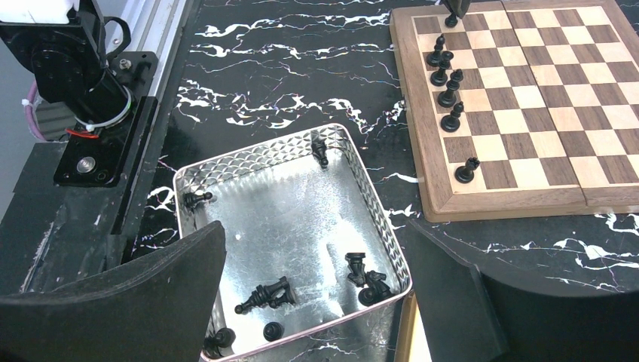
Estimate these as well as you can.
### Are the jaws nearer the board seen at column 520, row 200 or the tin seen at column 301, row 219? Tell me briefly.
Should be the tin.

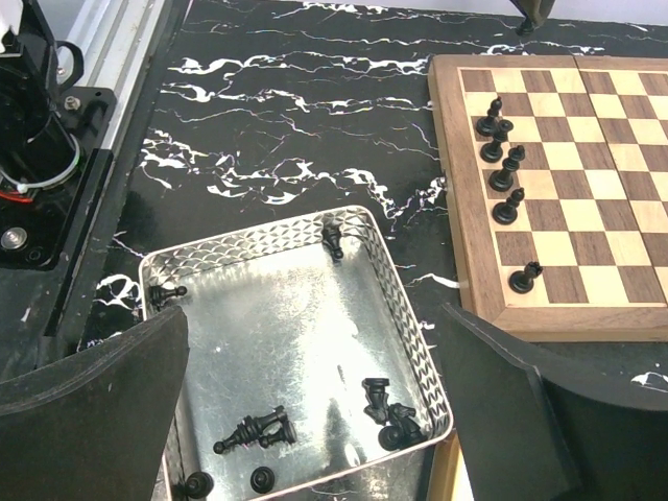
### Are the jaws nearer the metal tin seen at column 293, row 303 or the metal rail seen at column 121, row 64? Tell me briefly.
Should be the metal tin.

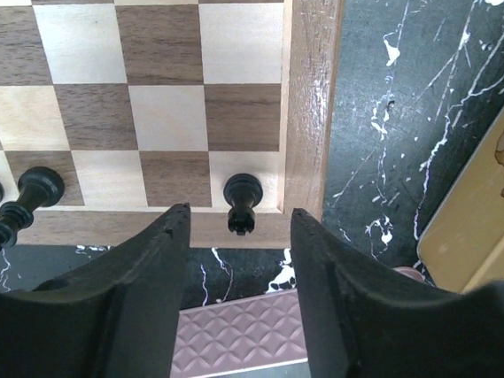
### Are the jaws nearer the wooden board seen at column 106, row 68 or the black rook? Tell me briefly.
Should be the black rook.

